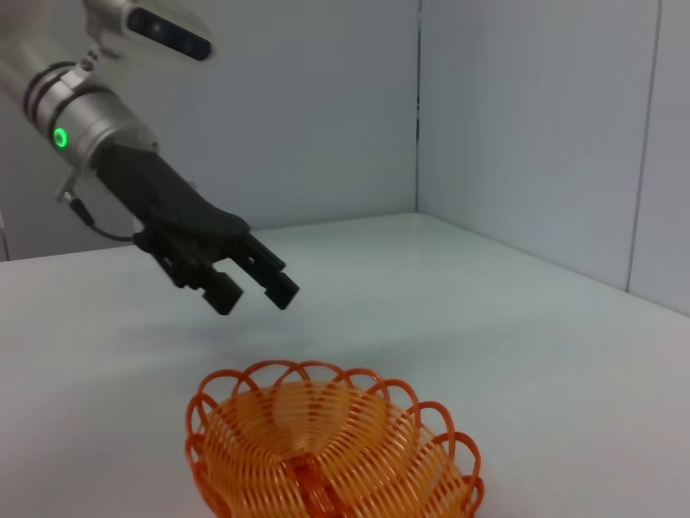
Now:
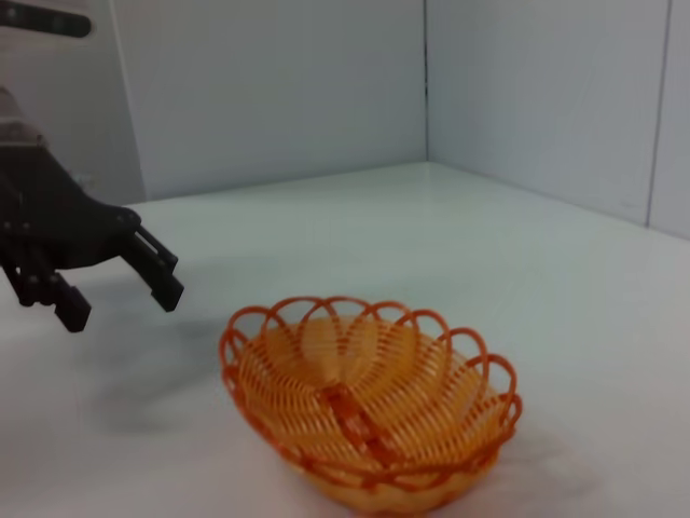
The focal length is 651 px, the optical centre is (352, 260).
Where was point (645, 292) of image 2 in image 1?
[621, 363]
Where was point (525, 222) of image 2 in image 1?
[509, 282]
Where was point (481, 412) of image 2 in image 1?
[445, 494]
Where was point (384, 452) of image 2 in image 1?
out of view
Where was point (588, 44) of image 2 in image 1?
[573, 110]
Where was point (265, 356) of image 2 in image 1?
[234, 422]
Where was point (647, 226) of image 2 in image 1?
[627, 291]
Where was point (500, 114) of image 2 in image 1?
[489, 172]
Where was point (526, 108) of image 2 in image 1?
[513, 167]
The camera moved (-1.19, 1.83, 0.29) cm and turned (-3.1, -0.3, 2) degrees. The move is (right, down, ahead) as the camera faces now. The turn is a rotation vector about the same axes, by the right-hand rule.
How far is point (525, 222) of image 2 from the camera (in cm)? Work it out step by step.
Match in image 1: (509, 282)
Lens distortion: small
Without the rotation = (509, 282) rotated by (3.1, 0.3, -2) degrees = (513, 241)
Shift in y = 241 - 222 = 19 px
Pixels from centre = 241 - 260 = -19 px
Depth = (focal length * move down - pixels from centre * move ahead) / shift = (651 * 1.83 - (-19) * 0.29) / 19 = (1191.33 - (-5.51)) / 19 = 1196.84 / 19 = 63.0 cm
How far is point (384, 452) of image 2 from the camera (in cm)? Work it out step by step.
Match in image 1: out of view, so can't triangulate
Depth by eye ~ 30.1 cm
